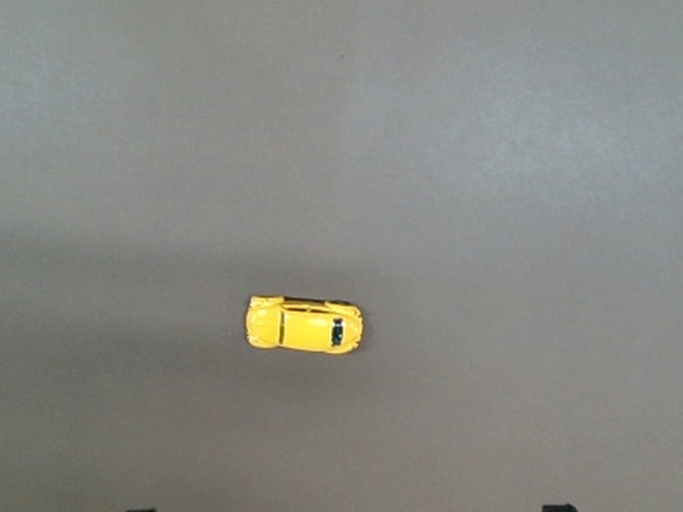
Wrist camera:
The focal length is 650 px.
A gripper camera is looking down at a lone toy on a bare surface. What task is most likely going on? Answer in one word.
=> Grasping
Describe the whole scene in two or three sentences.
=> A small yellow toy car lies on a plain grey surface, seen from above. Two small dark shapes, probably gripper tips, poke in at the bottom edge. The rest of the surface is empty.
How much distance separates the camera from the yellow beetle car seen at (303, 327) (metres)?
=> 0.581
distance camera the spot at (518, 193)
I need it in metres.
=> 0.577
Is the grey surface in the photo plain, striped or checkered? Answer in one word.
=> Plain
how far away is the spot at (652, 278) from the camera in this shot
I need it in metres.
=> 0.566
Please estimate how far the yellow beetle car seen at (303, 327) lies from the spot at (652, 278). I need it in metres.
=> 0.318
